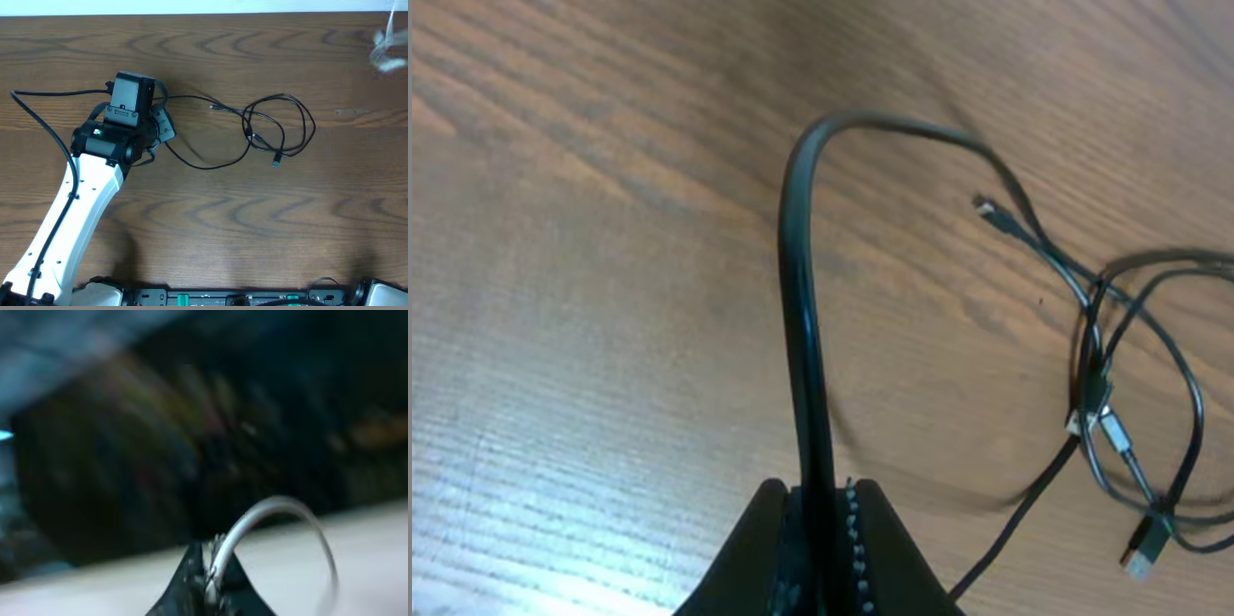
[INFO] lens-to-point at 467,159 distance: 9 inches
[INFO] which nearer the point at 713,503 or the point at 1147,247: the point at 713,503
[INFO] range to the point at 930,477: 12 inches
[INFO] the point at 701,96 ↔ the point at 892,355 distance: 6 inches
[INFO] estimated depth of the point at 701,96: 10 inches
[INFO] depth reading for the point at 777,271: 11 inches
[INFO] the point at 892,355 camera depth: 11 inches
